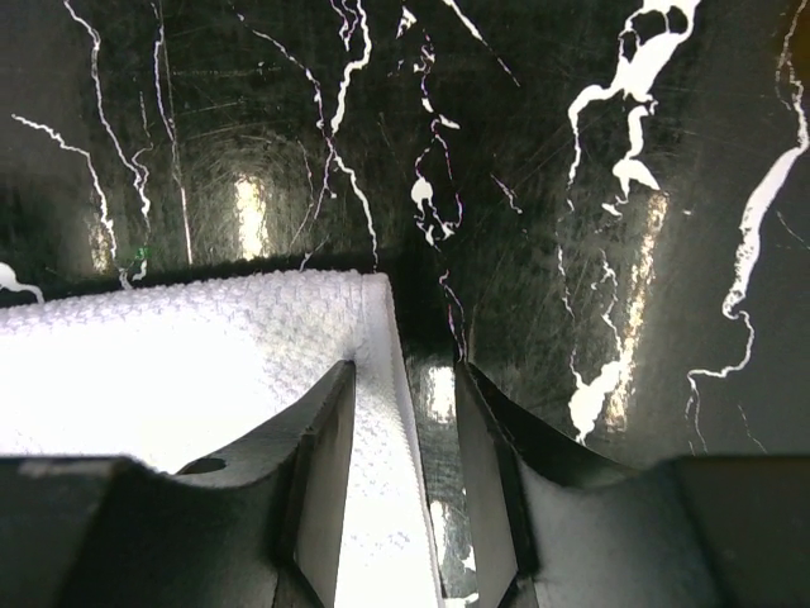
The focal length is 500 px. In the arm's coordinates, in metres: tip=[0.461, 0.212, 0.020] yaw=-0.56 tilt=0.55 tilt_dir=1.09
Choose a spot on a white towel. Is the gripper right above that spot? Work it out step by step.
White towel: pixel (158, 374)
Where the gripper would land: (404, 370)
Gap right in the image ≈ -0.075 m
Gap up in the image ≈ 0.000 m
Image right, in the arm's axes = (cos(yaw), sin(yaw)) = (cos(-0.56), sin(-0.56)) = (0.847, -0.531)
Image up, in the arm's axes = (-sin(yaw), cos(yaw)) = (0.531, 0.847)
Move = gap right × image right + gap up × image up = -0.075 × (0.847, -0.531) + 0.000 × (0.531, 0.847) = (-0.064, 0.040) m
New position = tip + move = (0.461, 0.212) + (-0.064, 0.040) = (0.397, 0.252) m
Length of the move = √((-0.064)² + 0.040²) = 0.075 m
Lined up (within 0.02 m)? 0.075 ≥ 0.02, so no
